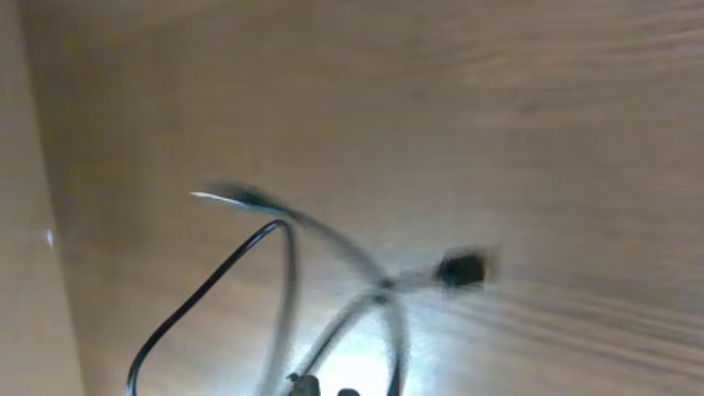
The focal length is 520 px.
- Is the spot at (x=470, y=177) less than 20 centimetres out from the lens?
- No
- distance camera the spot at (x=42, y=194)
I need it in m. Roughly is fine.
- 0.86 metres
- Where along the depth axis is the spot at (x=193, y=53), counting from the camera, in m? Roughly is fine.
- 0.54 metres
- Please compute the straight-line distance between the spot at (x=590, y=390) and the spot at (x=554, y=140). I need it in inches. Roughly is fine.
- 6 inches
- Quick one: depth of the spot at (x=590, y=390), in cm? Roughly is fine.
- 32 centimetres
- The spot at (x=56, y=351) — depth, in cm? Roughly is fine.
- 88 centimetres
